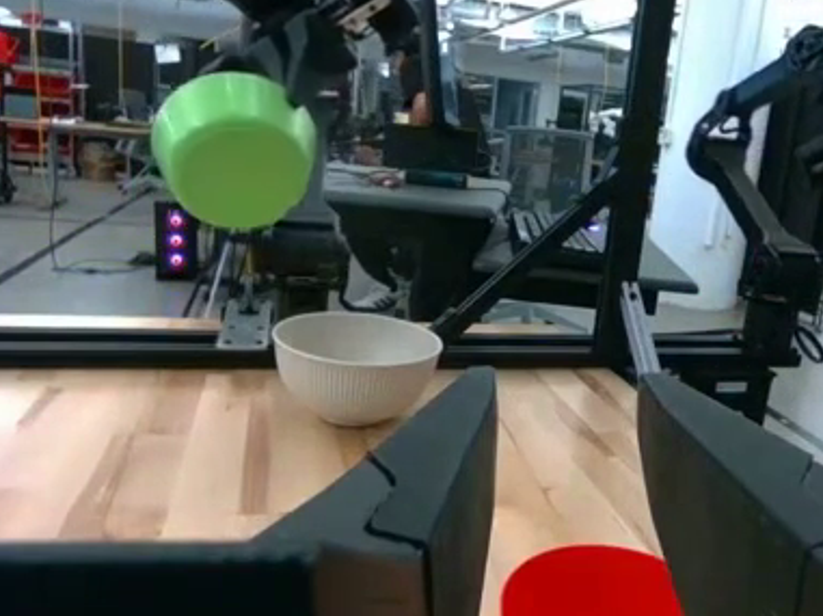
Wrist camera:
As seen in the photo, which lies farther from the camera: the red bowl at (x=588, y=606) or the green bowl at (x=232, y=132)? Answer: The green bowl lies farther out.
how wide is the green bowl at (x=232, y=132), more than 0.21 m? Return a boolean. Answer: False
Distance, the green bowl at (x=232, y=132) to the red bowl at (x=588, y=606)? (Unit: metres) Answer: Best guess: 0.379 m.
